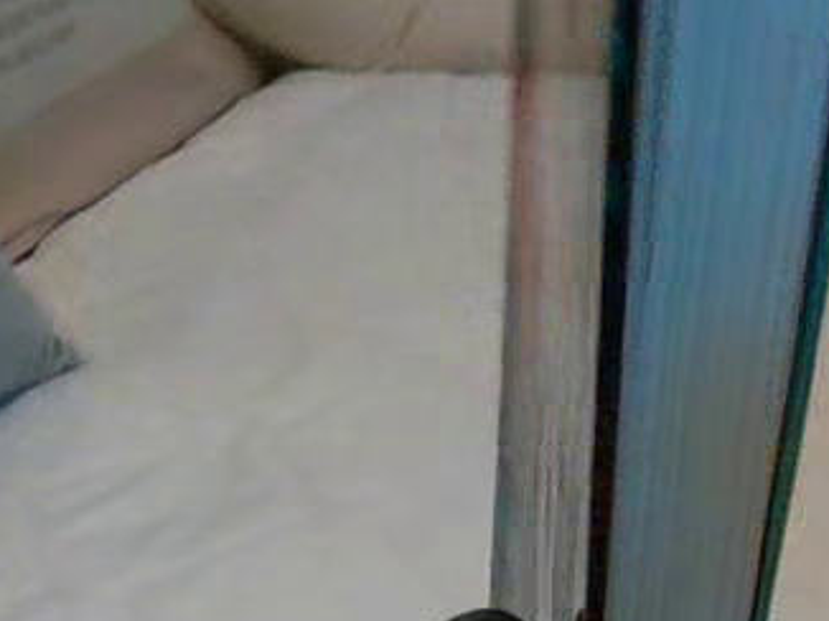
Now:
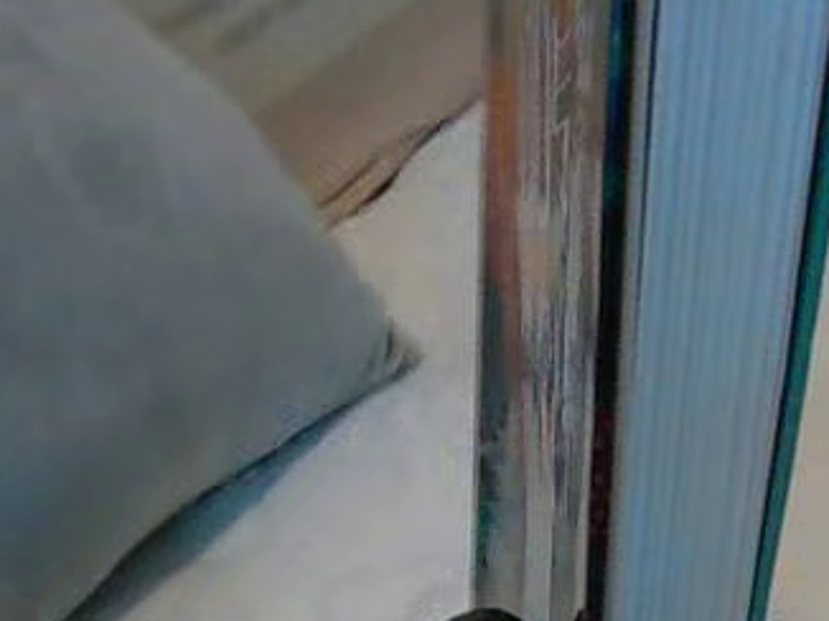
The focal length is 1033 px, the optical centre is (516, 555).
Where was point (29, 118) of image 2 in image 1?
out of view
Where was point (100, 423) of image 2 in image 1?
out of view
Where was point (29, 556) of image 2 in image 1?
out of view
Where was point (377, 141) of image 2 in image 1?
[20, 223]
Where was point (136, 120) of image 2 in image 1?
out of view
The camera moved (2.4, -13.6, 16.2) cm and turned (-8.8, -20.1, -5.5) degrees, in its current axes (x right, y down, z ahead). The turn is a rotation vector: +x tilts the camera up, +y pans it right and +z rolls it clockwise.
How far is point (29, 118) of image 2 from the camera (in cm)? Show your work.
Match in image 1: out of view, so can't triangulate
Estimated depth ≈ 34.1 cm
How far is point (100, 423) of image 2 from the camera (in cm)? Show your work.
Match in image 1: out of view, so can't triangulate
Estimated depth ≈ 34.5 cm
